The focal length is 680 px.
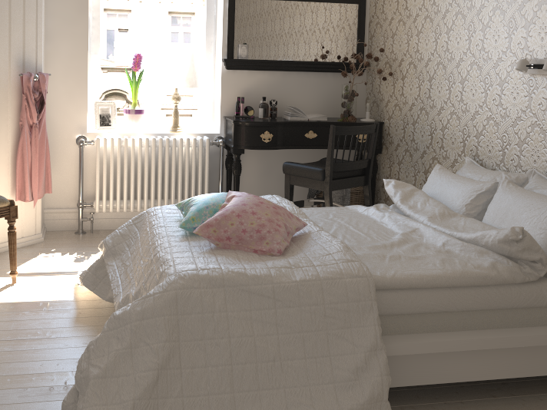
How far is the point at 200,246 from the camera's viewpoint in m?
2.63

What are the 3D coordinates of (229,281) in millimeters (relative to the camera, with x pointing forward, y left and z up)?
(2296, 148, -250)

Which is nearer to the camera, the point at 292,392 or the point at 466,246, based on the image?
the point at 292,392

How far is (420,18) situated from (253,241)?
2374 millimetres

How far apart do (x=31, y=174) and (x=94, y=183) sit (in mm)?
587

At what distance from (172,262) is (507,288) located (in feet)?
4.00

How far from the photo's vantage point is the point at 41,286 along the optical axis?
3617 mm

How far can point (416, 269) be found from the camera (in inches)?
100

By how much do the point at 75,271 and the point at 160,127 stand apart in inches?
60.7

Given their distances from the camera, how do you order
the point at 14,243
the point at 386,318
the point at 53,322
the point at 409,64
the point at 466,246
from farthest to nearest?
the point at 409,64
the point at 14,243
the point at 53,322
the point at 466,246
the point at 386,318

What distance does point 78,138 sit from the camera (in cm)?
466

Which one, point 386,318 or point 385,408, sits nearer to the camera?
point 385,408

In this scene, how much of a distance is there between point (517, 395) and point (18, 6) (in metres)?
3.39

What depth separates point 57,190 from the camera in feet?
15.4

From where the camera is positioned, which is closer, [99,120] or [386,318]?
[386,318]

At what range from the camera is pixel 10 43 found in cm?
400

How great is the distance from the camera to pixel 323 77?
504 cm

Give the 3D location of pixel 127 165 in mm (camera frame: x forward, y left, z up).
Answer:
(4799, 1039, 279)

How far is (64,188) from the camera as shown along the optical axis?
4.72m

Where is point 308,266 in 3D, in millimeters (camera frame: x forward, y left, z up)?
(2400, -119, -209)

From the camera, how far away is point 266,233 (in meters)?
2.56

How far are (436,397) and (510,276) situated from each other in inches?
20.7

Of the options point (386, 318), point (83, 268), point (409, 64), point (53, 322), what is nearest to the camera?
point (386, 318)
